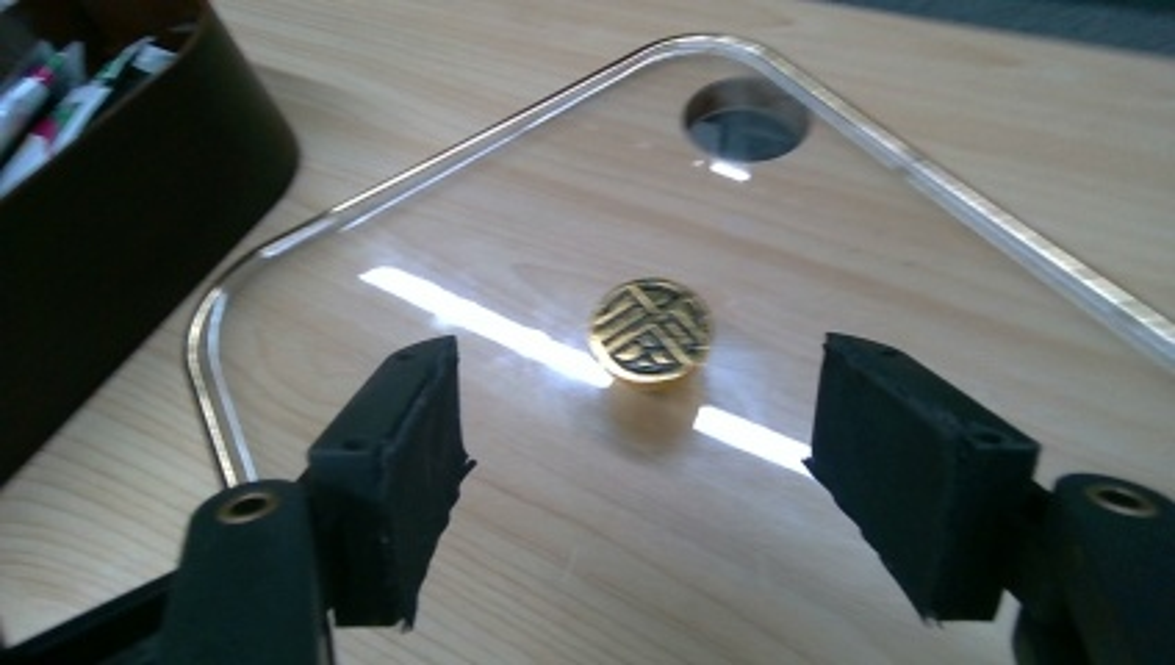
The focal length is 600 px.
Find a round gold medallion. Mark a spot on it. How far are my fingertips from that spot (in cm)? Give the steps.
Where the fingertips would meet: at (634, 367), depth ≈ 11.2 cm
Round gold medallion: at (649, 320), depth ≈ 16.3 cm
Ahead = object depth - fingertip depth = 16.3 - 11.2 = 5.1 cm
Right of the fingertips ≈ 0.8 cm
Down from the fingertips ≈ -1.0 cm
Total distance = √(ahead² + right² + down²) = √(5.1² + 0.8² + (-1.0)²) = 5.3 cm
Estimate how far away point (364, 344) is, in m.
0.204
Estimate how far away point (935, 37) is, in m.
0.254
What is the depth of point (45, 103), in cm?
22.1
